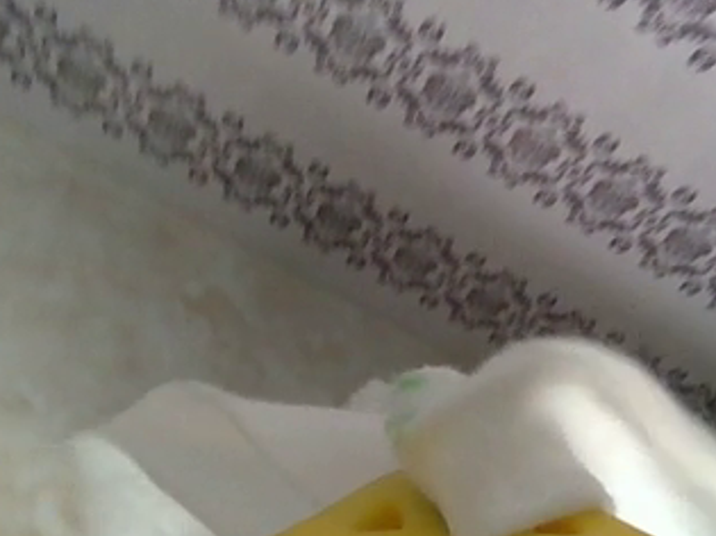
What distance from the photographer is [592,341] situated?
626 millimetres

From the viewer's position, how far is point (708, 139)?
0.474m

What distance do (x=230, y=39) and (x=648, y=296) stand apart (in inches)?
12.24

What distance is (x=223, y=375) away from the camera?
1.895ft

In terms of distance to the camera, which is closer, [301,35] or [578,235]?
[301,35]

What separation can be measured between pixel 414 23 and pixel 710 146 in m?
0.177

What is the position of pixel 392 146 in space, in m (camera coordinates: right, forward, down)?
(0.021, 0.533, -0.073)

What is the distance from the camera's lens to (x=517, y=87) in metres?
0.478

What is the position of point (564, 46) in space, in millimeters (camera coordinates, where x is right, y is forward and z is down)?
(108, 452, -116)

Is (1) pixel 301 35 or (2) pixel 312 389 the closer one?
(1) pixel 301 35

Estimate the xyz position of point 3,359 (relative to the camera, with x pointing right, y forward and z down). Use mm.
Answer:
(-193, 520, 49)

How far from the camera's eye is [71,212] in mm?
583

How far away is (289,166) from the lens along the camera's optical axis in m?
0.567

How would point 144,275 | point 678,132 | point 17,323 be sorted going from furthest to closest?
point 144,275
point 17,323
point 678,132

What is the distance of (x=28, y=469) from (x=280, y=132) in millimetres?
230

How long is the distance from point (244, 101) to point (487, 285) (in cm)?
20.4

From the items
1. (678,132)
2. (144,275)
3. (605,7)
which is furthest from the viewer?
(144,275)

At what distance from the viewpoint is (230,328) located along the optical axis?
597 millimetres

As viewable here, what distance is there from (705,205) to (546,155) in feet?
0.327

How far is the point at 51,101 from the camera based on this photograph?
570 millimetres

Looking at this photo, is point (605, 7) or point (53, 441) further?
point (53, 441)

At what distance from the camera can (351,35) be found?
48.0 cm
